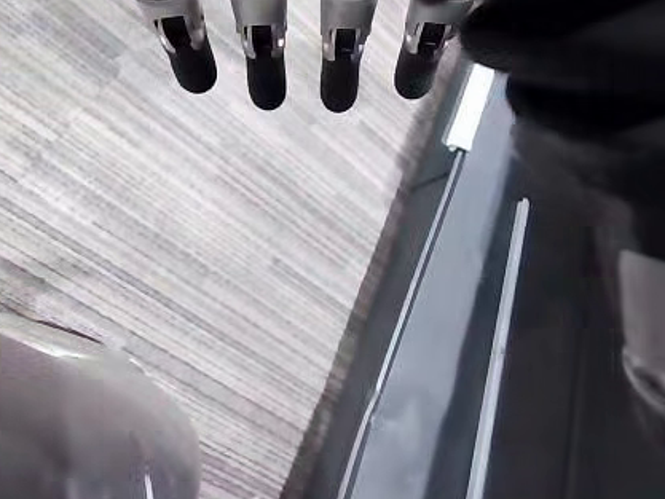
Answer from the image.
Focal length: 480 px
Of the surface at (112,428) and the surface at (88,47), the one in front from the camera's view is the surface at (112,428).
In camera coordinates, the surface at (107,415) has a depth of 15.7 cm.
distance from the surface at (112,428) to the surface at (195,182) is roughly 51.2 cm
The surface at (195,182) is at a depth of 63.4 cm.
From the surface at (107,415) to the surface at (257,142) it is 58.3 cm.
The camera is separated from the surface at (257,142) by 70.0 cm.
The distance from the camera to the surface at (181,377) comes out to 57.7 cm.
